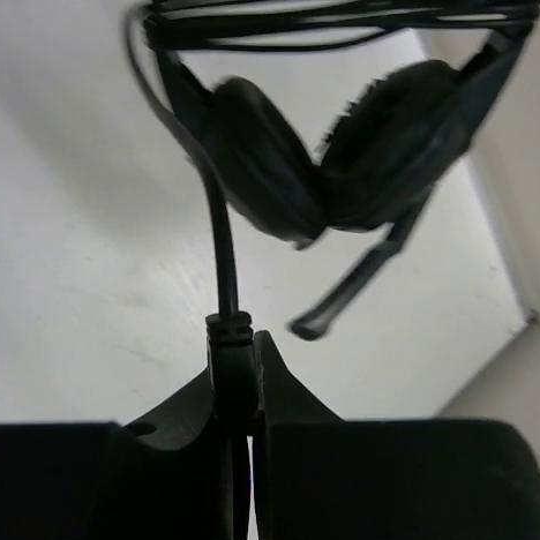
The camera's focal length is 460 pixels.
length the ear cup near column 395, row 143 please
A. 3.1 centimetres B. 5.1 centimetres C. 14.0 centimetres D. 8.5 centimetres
D.

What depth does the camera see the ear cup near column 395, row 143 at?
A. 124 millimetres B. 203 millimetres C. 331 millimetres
B.

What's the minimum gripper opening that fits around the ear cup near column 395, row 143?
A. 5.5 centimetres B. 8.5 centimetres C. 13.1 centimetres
A.

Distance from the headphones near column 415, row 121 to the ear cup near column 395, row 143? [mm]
12 millimetres

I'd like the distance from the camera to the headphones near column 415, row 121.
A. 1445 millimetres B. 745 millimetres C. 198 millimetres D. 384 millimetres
C.

